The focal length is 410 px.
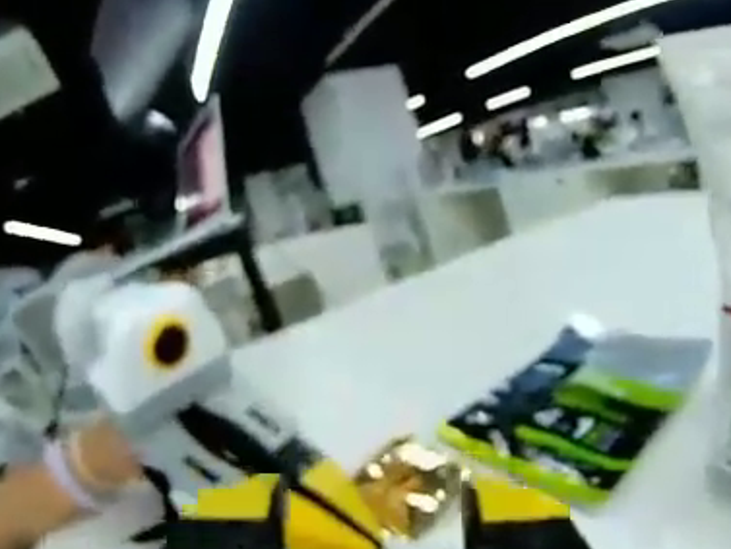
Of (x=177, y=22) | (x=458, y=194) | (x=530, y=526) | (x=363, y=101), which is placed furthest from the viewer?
(x=363, y=101)

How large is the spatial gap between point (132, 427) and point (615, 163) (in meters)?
2.686

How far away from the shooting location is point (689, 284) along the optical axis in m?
0.300

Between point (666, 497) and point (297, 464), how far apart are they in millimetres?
169

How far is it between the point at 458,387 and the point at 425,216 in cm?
330.8

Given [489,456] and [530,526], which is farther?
[489,456]

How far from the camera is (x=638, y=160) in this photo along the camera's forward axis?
2013mm

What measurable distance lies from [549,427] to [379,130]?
4.188m

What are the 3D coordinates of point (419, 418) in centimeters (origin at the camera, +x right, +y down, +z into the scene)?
(3.6, 9.4, 25.9)

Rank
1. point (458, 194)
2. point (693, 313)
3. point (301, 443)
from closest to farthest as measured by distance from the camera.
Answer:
point (301, 443) < point (693, 313) < point (458, 194)

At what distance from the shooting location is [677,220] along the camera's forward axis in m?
0.520

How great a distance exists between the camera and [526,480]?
6.52 inches

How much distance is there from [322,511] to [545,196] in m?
2.759

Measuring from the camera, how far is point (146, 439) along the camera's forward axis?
0.599 feet

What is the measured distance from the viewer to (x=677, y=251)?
39.2 centimetres

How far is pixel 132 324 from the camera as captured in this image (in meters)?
0.170

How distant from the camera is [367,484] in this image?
199 mm

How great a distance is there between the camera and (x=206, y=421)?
0.657ft

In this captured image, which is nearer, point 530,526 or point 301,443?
point 530,526

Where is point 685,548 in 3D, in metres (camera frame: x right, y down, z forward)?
(0.119, 0.099, 0.091)

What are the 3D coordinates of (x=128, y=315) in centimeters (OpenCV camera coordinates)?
(-11.1, 1.7, 17.0)

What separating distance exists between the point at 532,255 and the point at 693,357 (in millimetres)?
398

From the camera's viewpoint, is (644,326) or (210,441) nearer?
(210,441)
